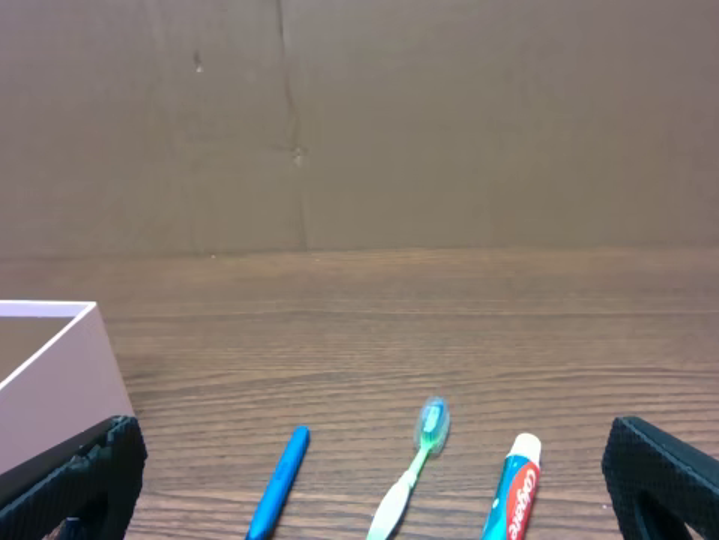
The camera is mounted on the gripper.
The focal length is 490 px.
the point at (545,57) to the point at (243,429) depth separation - 16.8 centimetres.
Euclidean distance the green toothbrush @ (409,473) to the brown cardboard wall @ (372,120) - 40.0 centimetres.
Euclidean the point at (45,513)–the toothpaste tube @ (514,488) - 26.1 centimetres.
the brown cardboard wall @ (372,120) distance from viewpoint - 56.8 centimetres.
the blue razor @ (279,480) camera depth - 30.1 centimetres.
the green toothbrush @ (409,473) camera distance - 30.6 centimetres.
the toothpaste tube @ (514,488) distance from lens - 27.6 centimetres.
